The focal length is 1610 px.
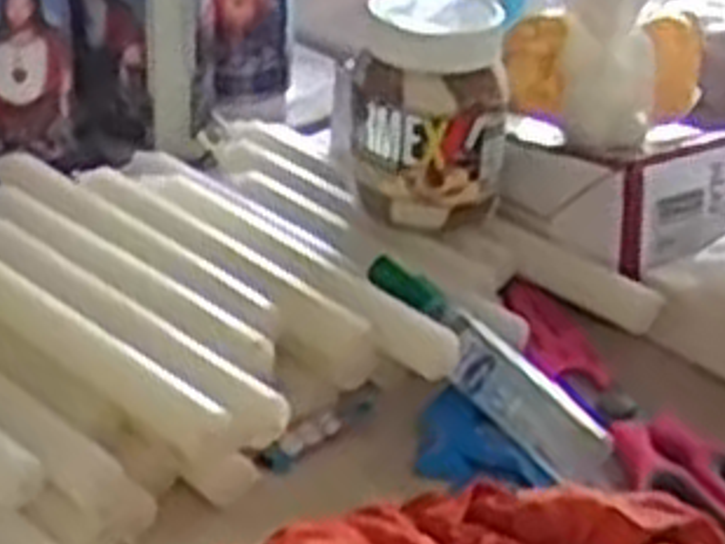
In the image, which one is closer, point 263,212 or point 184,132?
point 263,212

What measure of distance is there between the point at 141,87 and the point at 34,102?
0.297 feet

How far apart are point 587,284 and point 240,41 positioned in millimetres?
302

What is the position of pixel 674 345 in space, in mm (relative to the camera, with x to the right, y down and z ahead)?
(150, 35, 774)

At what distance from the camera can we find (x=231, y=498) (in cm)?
66.7

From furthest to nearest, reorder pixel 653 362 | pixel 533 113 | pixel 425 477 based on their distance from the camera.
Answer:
pixel 533 113, pixel 653 362, pixel 425 477

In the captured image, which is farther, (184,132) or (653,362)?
(184,132)

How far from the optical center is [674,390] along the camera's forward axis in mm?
775

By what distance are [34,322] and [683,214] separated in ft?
1.06

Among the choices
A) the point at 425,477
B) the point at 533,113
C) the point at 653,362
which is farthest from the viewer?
the point at 533,113

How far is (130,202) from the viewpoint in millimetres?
781

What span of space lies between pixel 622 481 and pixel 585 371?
0.253 feet

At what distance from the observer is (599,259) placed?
0.79 m

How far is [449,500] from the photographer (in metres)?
0.65

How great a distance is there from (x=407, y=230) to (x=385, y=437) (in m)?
0.12

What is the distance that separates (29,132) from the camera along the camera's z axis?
2.784 ft

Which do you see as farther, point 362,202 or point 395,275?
point 362,202

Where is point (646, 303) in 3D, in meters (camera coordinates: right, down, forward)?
(0.136, 0.015, 0.772)

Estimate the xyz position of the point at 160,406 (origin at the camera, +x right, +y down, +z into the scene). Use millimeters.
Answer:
(-81, 54, 651)

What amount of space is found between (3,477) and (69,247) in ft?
0.48

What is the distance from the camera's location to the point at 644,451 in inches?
27.28

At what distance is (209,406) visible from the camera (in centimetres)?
63.3

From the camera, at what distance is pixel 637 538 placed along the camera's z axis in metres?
0.60
